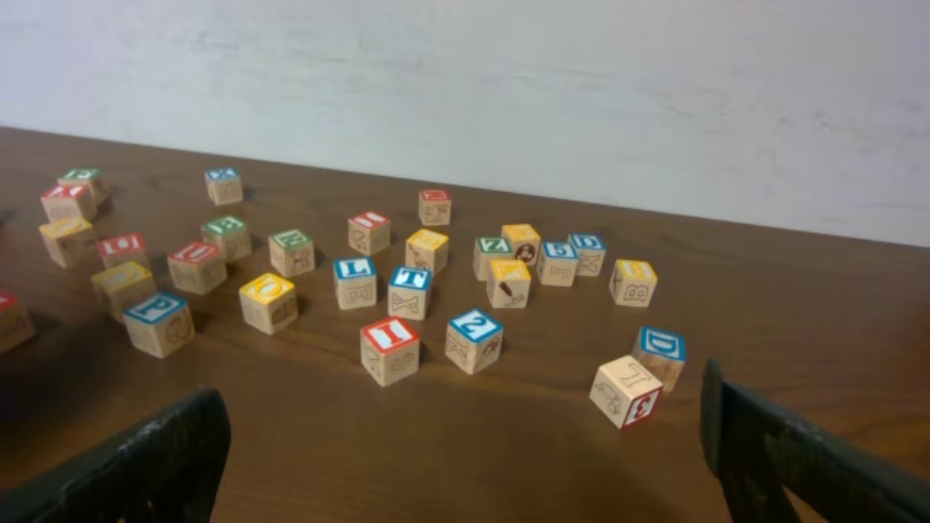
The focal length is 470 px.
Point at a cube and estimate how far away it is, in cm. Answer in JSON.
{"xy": [628, 387], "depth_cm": 29.7}
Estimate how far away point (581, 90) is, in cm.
54.8
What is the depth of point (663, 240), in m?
0.544
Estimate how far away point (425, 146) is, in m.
0.606
